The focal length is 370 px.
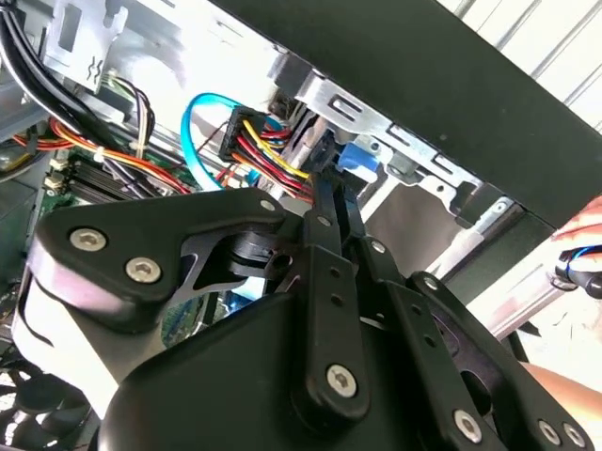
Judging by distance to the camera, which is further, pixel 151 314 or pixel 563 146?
pixel 563 146

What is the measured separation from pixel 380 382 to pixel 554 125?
112 millimetres

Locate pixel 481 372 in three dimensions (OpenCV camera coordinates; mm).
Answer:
(47, 39, 96)

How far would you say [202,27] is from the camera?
11.7 cm

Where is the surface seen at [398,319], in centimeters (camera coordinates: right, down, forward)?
(2.4, 2.3, 9.0)

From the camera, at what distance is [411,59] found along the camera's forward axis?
118mm

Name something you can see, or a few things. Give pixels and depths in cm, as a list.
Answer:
- carrier (358, 160): 15.0 cm

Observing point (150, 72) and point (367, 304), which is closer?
point (367, 304)

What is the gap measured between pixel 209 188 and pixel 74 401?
31.1 centimetres

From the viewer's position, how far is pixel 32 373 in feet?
1.125

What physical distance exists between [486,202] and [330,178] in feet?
0.213

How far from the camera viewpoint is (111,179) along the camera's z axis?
31.2cm

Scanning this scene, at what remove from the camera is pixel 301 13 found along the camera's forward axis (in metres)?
0.112

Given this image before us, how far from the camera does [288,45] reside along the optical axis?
11.6 centimetres

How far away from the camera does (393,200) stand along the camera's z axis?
285 mm

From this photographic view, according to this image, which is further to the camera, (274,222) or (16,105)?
(16,105)

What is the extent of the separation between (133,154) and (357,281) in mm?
189

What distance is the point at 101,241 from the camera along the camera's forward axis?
2.87 inches
